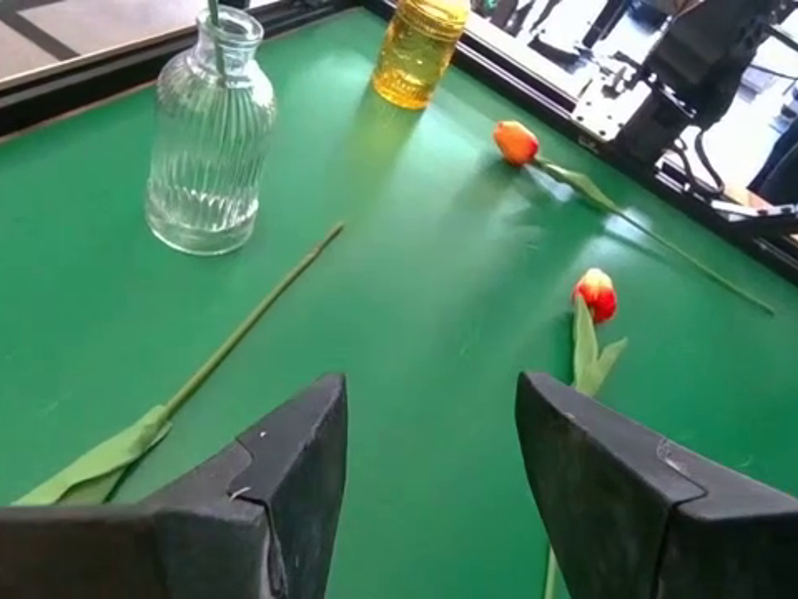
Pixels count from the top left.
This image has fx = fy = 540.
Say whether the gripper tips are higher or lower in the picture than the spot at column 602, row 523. In the picture, the gripper tips appear higher than the spot at column 602, row 523.
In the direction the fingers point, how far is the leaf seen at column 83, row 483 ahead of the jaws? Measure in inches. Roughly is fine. It's 4 in.
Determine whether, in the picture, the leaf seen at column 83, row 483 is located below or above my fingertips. In the picture, the leaf seen at column 83, row 483 is below the fingertips.
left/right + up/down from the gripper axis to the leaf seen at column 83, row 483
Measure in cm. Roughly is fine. You'd move 14 cm left and 9 cm down.
